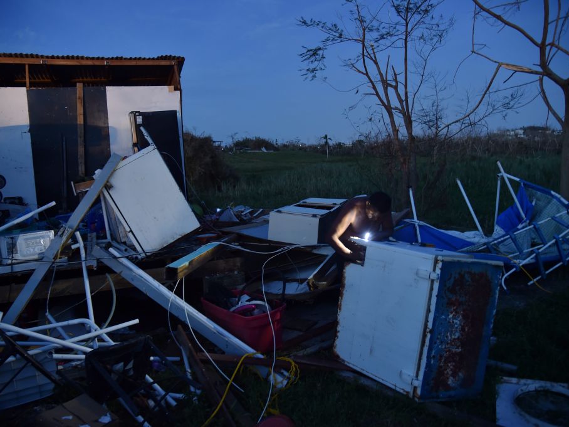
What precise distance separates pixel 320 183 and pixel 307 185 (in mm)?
506

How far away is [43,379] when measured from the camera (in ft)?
11.8

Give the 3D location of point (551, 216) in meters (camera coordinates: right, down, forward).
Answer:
(3.84, 0.05, 6.04)

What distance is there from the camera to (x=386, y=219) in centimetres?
540

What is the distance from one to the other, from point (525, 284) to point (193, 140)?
1304 centimetres

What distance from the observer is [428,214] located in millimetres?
9581

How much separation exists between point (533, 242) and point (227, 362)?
5032 mm

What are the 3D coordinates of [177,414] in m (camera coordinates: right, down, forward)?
(-0.84, 1.58, 3.24)

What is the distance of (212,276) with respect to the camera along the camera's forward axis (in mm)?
5383

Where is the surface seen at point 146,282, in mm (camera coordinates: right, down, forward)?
(-1546, 771, 4597)

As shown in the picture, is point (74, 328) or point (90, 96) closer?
point (74, 328)

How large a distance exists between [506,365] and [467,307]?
39.8 inches

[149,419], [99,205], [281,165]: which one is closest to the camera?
[149,419]

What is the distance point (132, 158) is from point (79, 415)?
336cm

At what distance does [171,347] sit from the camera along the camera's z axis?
4.40m

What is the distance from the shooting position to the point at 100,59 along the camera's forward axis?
8723 millimetres

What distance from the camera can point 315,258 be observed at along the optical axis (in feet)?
19.0

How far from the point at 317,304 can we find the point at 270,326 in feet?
5.04

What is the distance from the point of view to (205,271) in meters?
5.39

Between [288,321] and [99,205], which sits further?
[99,205]

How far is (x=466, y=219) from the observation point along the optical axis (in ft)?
29.7

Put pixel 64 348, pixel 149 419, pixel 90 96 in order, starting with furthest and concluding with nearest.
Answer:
pixel 90 96 > pixel 64 348 > pixel 149 419

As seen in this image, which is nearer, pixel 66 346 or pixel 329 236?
pixel 66 346
